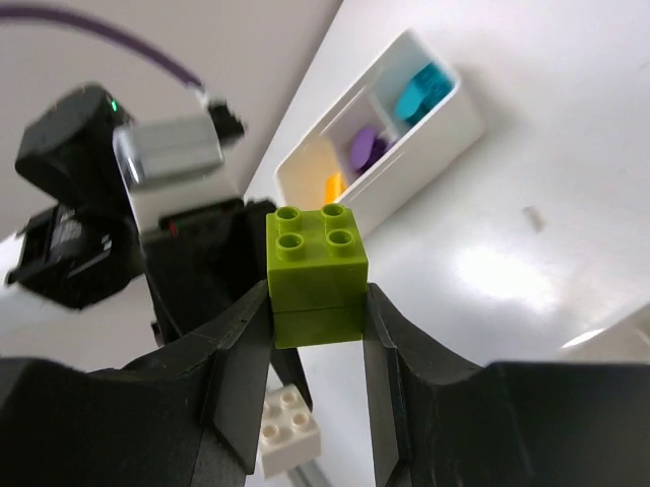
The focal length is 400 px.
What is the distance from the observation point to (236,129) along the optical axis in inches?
7.53

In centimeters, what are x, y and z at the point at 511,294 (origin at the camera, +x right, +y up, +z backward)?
(17.5, -5.4, -39.2)

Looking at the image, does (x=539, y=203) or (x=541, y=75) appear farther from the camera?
(x=541, y=75)

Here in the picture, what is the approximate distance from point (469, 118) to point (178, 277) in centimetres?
35.7

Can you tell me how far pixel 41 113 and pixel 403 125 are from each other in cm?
54.1

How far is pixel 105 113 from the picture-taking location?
0.745 ft

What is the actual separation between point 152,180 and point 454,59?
0.476m

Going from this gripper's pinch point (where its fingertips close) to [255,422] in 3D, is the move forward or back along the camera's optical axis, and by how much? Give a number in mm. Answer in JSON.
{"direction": "back", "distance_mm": 38}

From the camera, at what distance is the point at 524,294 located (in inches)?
15.10

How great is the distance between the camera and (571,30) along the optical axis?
425 millimetres

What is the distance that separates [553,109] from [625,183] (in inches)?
4.43

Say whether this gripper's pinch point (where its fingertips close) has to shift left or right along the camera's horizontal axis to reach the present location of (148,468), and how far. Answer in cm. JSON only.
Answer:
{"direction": "left", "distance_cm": 2.1}

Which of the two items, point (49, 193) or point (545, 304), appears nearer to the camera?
point (49, 193)

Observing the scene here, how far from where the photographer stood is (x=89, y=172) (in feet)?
0.773

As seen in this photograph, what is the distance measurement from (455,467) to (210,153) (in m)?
0.170

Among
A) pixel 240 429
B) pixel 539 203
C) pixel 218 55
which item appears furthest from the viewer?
pixel 218 55

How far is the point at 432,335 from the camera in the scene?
1.441ft

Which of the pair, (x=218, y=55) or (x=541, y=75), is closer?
(x=541, y=75)

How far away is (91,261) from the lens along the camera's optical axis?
0.277 m

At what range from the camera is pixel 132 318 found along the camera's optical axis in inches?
32.26

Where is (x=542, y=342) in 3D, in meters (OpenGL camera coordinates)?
(0.190, -0.093, -0.360)

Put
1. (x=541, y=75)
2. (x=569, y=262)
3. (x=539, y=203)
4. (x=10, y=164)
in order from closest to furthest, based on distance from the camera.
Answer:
(x=569, y=262) → (x=539, y=203) → (x=541, y=75) → (x=10, y=164)

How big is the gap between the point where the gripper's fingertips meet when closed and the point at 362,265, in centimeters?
3.0

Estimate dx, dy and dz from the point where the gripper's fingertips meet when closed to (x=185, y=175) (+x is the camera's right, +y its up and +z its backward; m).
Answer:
(-0.066, 0.051, -0.044)

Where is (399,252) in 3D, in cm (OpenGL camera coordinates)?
(8.2, -1.4, -50.2)

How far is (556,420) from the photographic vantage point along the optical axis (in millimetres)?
31

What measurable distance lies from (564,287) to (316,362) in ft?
1.065
